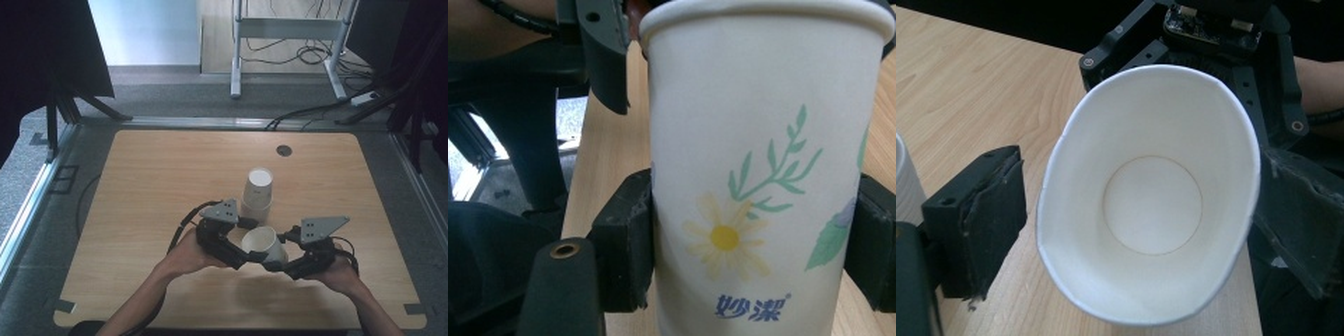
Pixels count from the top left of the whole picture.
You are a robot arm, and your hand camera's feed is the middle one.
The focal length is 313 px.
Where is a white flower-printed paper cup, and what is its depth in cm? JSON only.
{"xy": [758, 178], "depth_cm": 6.6}
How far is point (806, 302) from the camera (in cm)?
7.5
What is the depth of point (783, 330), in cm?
7.5
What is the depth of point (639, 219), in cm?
7.5
